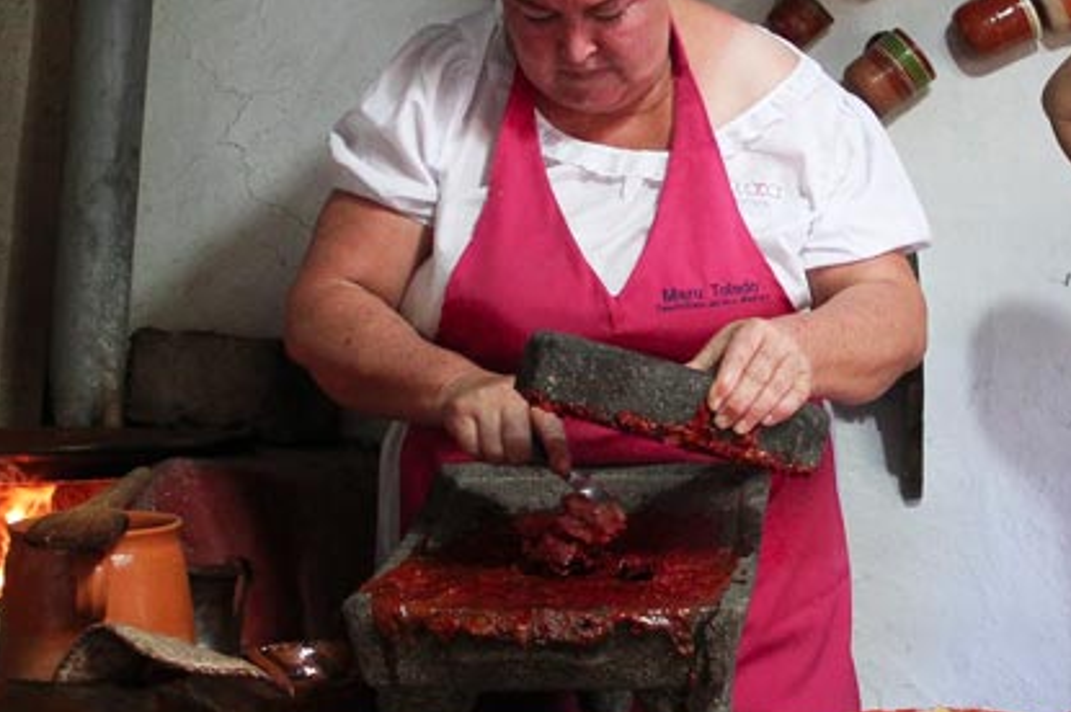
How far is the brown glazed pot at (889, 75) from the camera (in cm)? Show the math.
Endpoints: (916, 42), (864, 102)
Actual span ≈ 16.3 cm
Span in the image = √((916 − 864)² + (102 − 42)²) = 79 px
Focal length ≈ 1940 px
Depth = focal length × actual span / span in the image = 1940 × 16.3 / 79 = 400.3 cm
